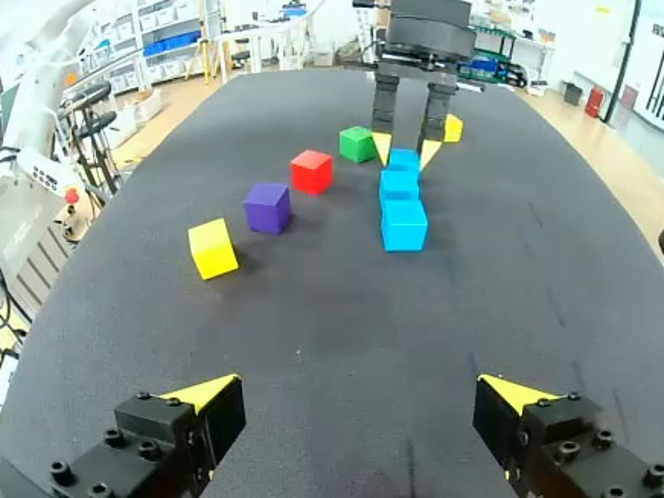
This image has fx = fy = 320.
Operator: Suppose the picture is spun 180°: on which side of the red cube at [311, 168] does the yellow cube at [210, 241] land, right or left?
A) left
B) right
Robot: B
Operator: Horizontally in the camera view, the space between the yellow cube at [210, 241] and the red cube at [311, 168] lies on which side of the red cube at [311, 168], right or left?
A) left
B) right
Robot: A
